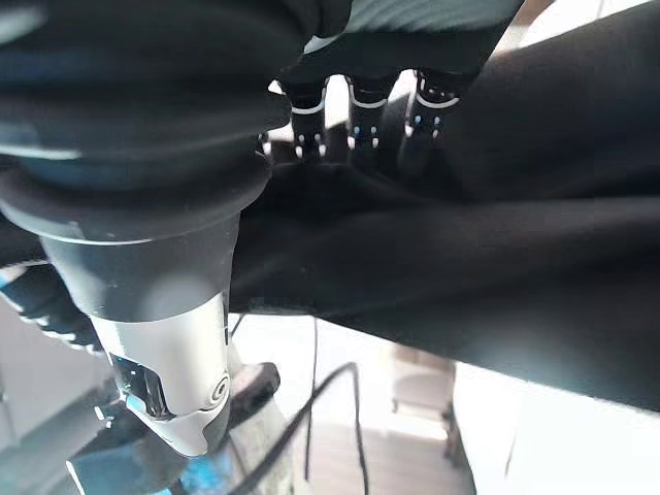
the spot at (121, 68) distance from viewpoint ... 1.6 in
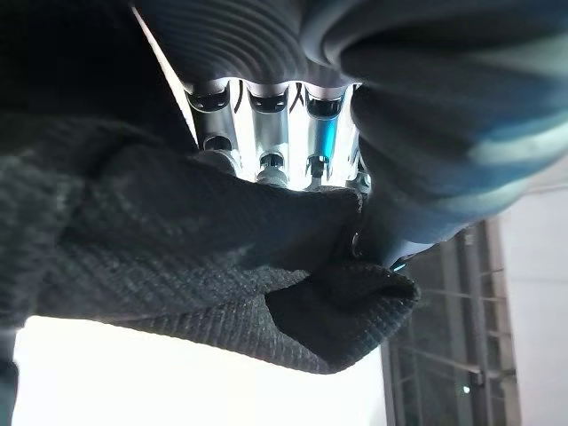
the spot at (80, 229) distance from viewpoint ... 2.3 in
